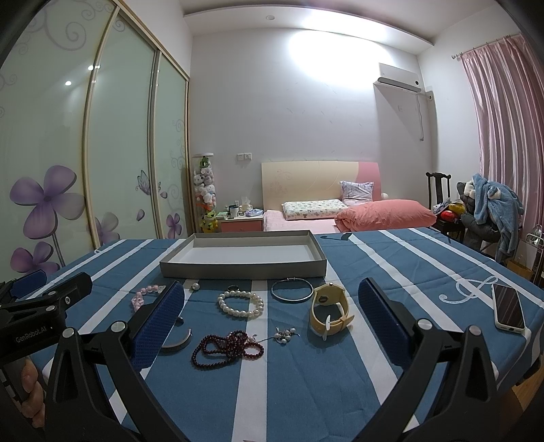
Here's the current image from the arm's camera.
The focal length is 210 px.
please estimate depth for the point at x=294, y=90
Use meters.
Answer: 2.212m
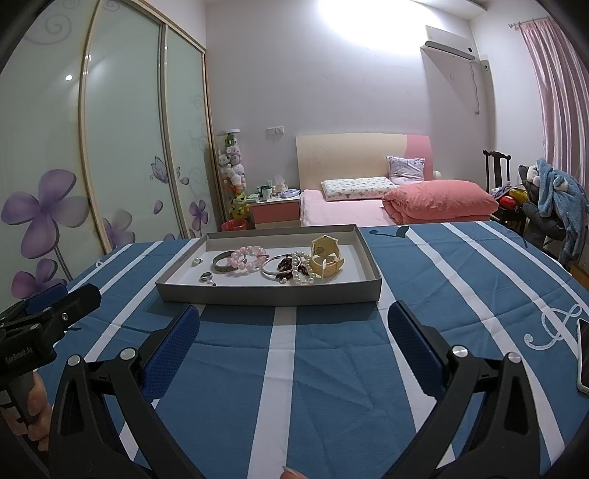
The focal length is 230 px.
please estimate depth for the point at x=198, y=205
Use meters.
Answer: 1.882m
